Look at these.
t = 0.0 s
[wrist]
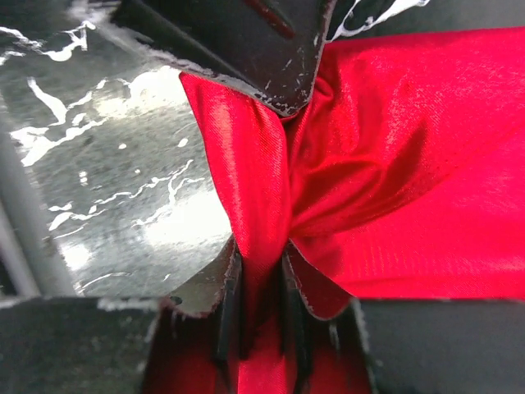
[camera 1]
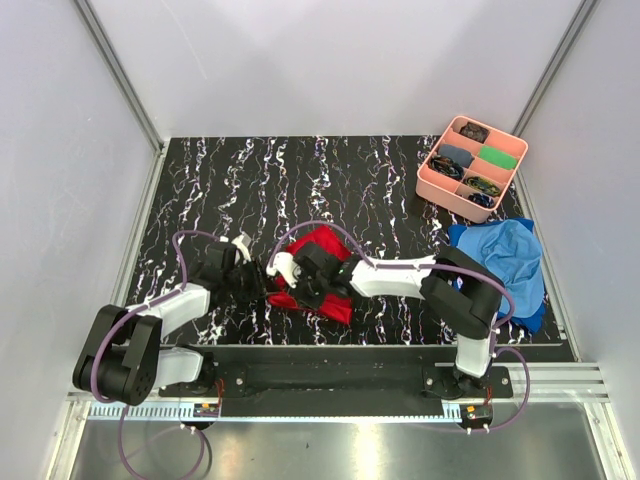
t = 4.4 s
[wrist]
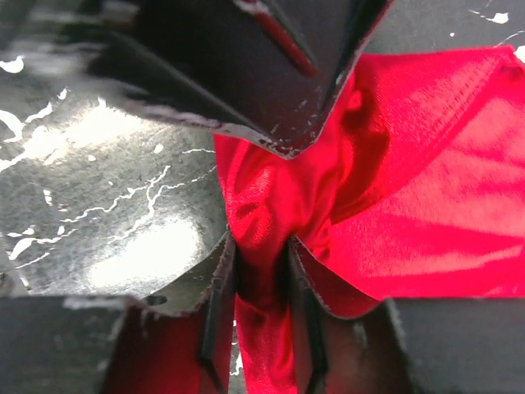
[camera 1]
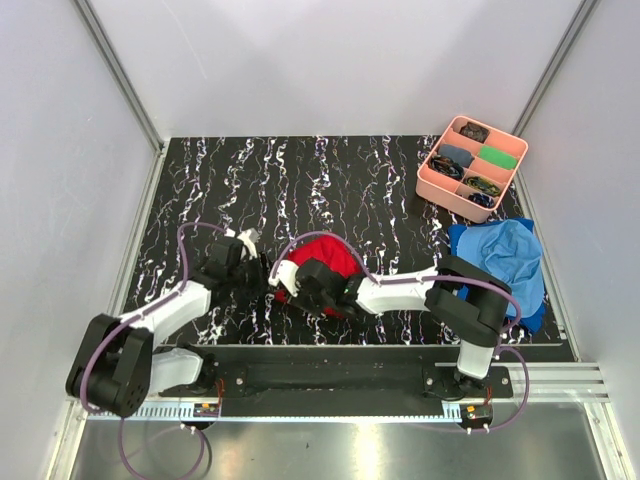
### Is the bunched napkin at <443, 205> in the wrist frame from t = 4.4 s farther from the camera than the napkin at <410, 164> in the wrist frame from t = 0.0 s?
yes

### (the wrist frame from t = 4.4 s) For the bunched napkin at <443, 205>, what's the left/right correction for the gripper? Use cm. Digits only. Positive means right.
9.1

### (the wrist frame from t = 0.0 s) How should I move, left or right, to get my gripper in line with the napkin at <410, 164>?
right

